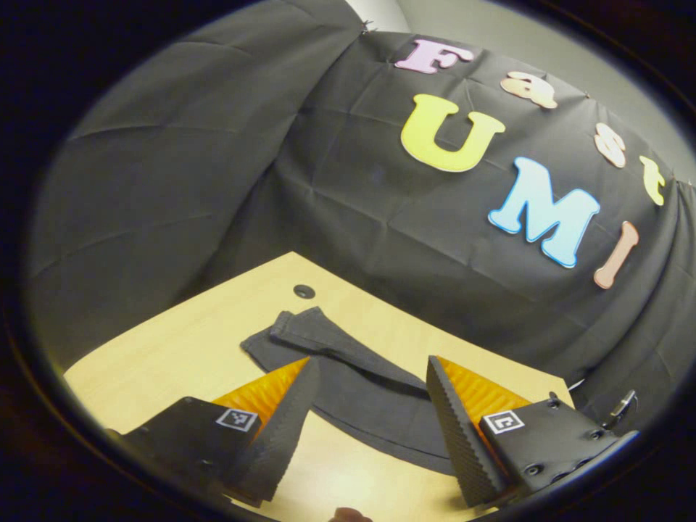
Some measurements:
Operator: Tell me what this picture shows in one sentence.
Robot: A fisheye view shows two gripper fingers over a light wooden table with a folded dark cloth item on it, in front of a black curtain with colourful letters spelling "Fast UMI".
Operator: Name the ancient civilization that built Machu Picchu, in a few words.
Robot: The Inca civilization
Operator: Estimate depth: pixel (379, 140).
Robot: Somewhere near 31.5 inches.
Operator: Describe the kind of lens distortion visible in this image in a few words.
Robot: Strong fisheye curvature with dark edges
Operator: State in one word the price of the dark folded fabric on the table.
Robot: Unknown
Operator: Depth of the point at (302, 326) from the viewer?
Robot: Maybe 20.2 inches.
Operator: How far off is pixel (464, 296) from whoever took this picture?
Robot: Maybe 31.7 inches.
